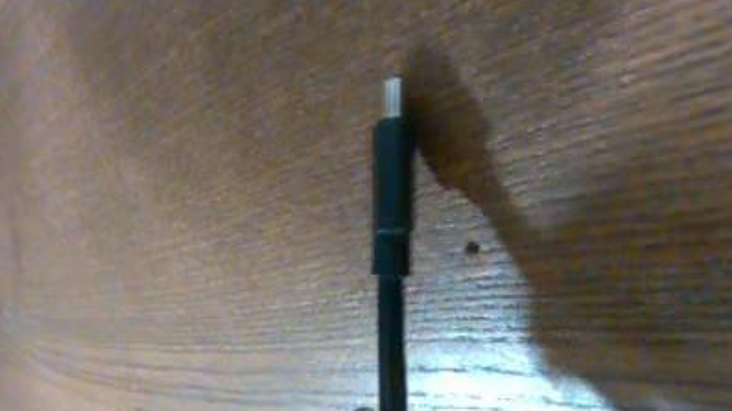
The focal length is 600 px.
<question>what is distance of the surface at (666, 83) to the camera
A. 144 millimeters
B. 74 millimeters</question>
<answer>B. 74 millimeters</answer>
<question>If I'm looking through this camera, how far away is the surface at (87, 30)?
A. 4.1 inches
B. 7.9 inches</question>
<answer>B. 7.9 inches</answer>
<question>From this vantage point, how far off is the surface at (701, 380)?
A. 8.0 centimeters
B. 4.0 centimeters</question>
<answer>A. 8.0 centimeters</answer>
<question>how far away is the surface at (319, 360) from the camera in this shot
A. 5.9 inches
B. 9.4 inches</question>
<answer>A. 5.9 inches</answer>
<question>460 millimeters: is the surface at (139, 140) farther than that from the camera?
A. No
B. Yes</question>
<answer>A. No</answer>
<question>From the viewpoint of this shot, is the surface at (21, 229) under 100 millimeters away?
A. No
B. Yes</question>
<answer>A. No</answer>
